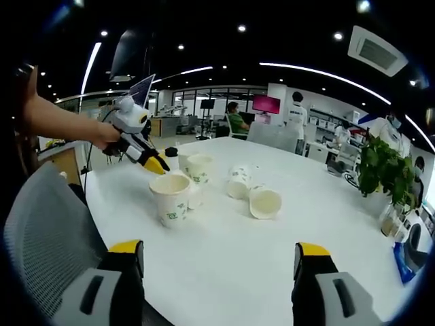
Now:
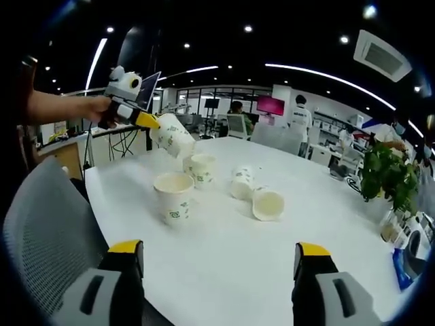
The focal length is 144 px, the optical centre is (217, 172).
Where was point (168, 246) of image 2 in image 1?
[166, 247]
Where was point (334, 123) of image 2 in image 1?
[331, 120]
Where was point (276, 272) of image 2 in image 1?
[275, 270]
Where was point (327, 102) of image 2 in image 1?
[323, 99]
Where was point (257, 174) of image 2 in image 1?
[254, 173]
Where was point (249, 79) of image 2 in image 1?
[244, 79]
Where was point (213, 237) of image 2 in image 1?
[211, 237]
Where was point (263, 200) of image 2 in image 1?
[260, 199]
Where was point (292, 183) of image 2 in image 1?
[289, 181]
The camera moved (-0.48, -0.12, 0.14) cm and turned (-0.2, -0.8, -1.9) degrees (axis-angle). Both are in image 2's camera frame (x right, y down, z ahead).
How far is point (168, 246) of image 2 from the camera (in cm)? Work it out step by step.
In image 1: (166, 247)
Lens distortion: too large to triangulate
Estimated depth ≈ 20.5 cm
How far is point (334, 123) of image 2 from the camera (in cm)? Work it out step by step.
In image 1: (331, 120)
Lens distortion: too large to triangulate
Estimated depth ≈ 321.0 cm
